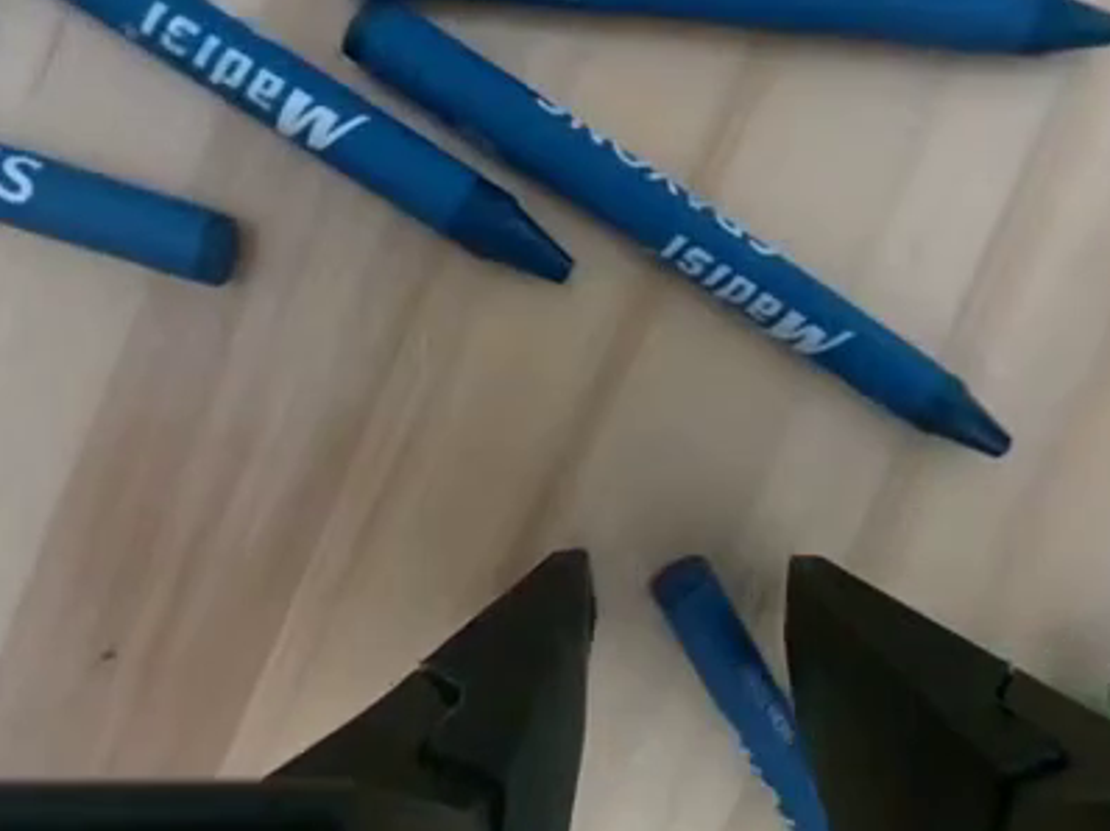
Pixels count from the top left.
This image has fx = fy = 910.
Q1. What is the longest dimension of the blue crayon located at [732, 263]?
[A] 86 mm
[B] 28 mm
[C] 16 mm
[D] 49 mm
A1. [A] 86 mm

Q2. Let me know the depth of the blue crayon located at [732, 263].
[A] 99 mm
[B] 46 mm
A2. [A] 99 mm

